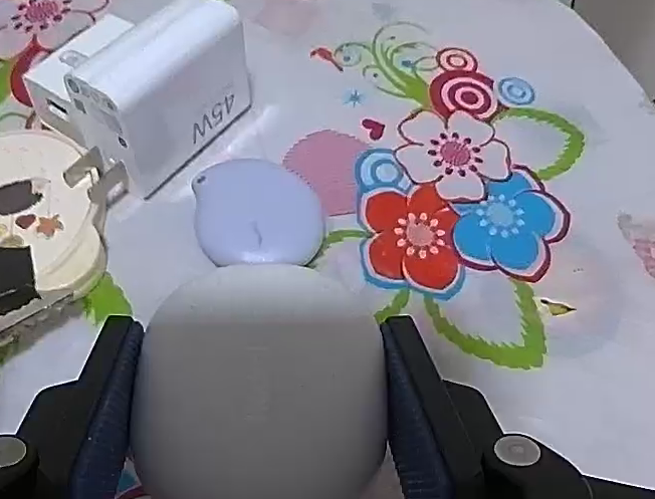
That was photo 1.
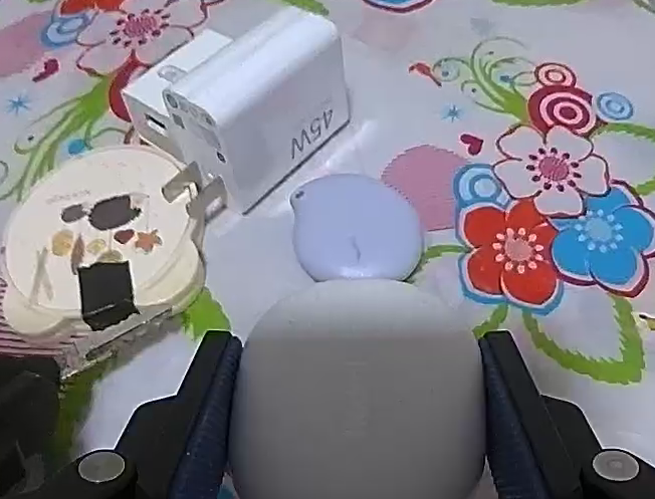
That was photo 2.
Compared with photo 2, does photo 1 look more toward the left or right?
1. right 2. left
1
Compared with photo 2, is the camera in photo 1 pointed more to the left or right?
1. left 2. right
2
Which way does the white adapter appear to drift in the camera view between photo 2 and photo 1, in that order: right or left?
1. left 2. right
1
